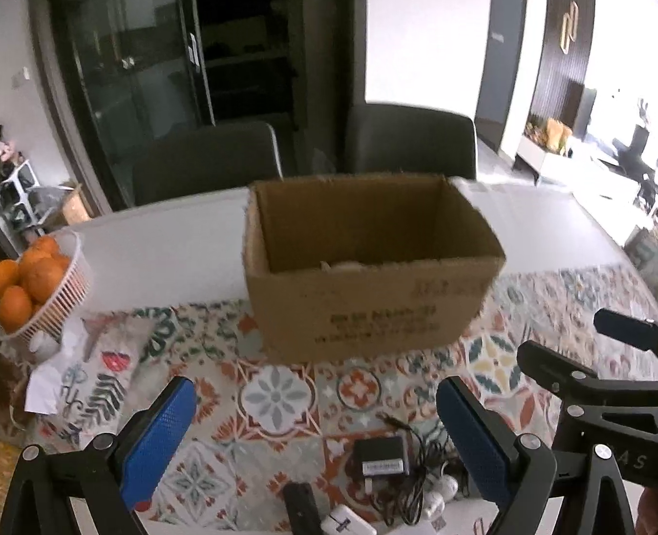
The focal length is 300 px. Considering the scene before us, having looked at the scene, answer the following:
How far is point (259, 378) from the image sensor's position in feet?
1.048

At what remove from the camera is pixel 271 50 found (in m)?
2.340

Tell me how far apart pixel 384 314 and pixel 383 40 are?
1300 millimetres

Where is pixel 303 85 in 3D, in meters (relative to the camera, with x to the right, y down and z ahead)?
(-0.123, -0.953, 1.355)

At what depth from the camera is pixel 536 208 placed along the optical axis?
588 millimetres

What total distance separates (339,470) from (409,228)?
0.310 m

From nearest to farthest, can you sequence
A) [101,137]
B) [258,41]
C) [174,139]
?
[174,139] → [101,137] → [258,41]

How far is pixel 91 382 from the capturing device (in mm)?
241

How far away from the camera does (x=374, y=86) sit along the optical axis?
3.911 ft

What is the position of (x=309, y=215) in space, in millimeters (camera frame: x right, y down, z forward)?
(-23, -63, 357)

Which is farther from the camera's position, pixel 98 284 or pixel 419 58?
pixel 419 58

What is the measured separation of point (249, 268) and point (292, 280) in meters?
0.035

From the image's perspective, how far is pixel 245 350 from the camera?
1.131ft

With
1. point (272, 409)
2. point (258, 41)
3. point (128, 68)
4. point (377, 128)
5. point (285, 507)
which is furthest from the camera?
point (258, 41)

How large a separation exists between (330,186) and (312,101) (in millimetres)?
1345

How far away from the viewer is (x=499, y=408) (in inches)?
11.30

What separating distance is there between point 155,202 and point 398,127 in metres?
0.644

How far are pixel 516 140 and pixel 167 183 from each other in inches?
114.32

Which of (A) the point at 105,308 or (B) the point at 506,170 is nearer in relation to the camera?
(A) the point at 105,308

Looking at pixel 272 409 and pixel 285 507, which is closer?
pixel 285 507

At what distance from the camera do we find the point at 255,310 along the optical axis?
0.249 meters

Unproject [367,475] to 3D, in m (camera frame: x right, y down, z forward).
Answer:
(0.037, 0.186, 0.223)

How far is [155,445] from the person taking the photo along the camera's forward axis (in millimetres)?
69
